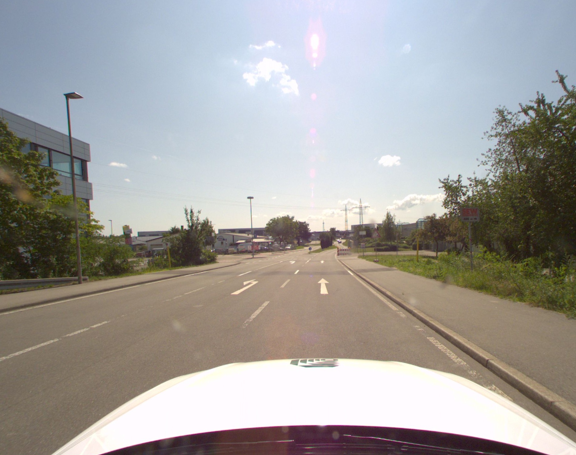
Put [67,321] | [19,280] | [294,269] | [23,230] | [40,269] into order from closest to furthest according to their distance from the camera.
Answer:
[67,321] → [19,280] → [40,269] → [23,230] → [294,269]

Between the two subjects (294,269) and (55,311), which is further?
(294,269)

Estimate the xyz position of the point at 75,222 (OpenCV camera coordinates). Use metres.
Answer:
(-10.87, -0.21, 16.14)

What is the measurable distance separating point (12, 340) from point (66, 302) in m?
4.51

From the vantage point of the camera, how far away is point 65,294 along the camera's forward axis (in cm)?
1050

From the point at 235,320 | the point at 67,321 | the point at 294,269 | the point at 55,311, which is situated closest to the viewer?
the point at 235,320

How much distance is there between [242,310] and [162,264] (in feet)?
62.5

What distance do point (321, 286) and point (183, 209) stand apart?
65.6 ft

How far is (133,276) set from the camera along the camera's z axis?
17.4m

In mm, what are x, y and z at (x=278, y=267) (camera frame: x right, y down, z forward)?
(-713, 3346, 24700)

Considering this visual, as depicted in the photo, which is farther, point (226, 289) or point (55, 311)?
point (226, 289)

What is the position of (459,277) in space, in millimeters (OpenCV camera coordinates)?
(5895, 1672, 9444)

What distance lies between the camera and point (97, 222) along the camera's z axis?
1671 cm

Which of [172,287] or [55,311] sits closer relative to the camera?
[55,311]

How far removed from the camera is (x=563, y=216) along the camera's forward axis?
784 centimetres

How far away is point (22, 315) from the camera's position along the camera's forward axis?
7.66 meters

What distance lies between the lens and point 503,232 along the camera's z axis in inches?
450

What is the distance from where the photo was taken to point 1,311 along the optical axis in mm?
8086

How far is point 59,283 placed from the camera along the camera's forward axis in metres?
13.1

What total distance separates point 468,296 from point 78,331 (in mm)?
8983

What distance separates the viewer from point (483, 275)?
28.0 ft

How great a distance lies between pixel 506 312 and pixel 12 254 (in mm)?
17943

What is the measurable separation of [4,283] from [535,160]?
18349mm
